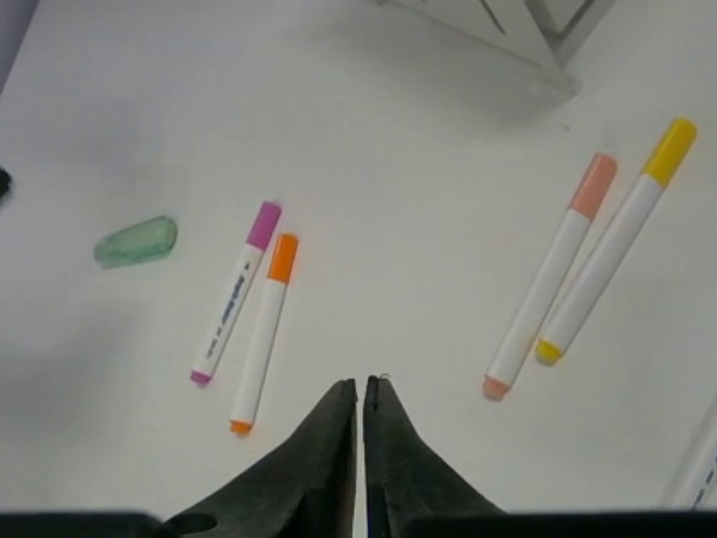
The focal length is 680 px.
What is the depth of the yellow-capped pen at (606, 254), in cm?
30.0
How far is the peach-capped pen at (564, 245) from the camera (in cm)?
31.3
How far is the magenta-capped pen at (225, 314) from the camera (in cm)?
42.5
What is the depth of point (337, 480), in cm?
8.9
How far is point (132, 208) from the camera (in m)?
0.53
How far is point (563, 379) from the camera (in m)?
0.29
